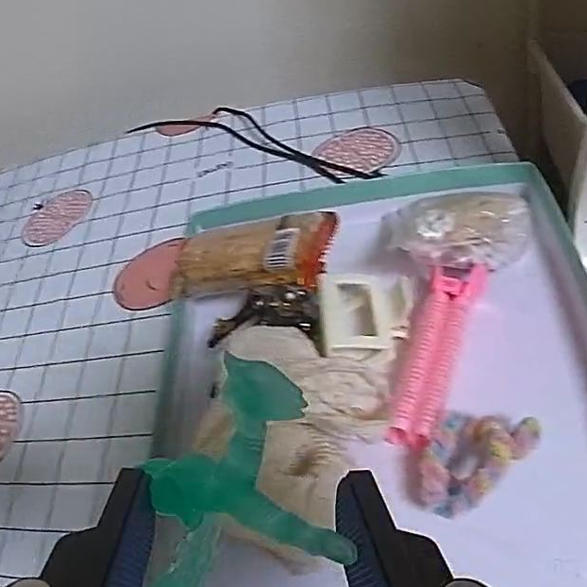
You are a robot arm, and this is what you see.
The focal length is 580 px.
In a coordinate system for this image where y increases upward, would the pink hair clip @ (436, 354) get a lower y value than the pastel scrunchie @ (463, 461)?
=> No
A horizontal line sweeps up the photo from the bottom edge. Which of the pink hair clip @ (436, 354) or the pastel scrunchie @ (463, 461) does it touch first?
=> The pastel scrunchie
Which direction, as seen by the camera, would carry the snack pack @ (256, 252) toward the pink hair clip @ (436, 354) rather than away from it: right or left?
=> Right
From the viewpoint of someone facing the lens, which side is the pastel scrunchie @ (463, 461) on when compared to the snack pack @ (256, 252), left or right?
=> Left
